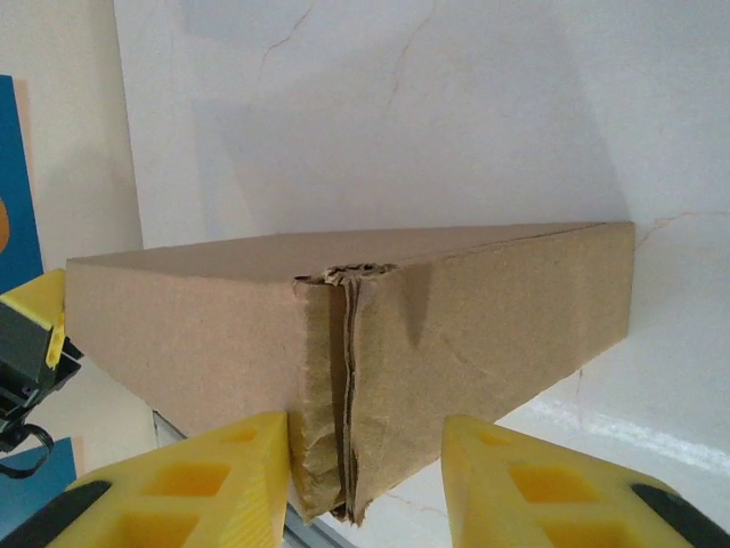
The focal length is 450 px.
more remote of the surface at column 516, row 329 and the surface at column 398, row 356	surface at column 516, row 329
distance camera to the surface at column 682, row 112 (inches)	7
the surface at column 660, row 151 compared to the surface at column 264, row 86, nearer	surface at column 660, row 151
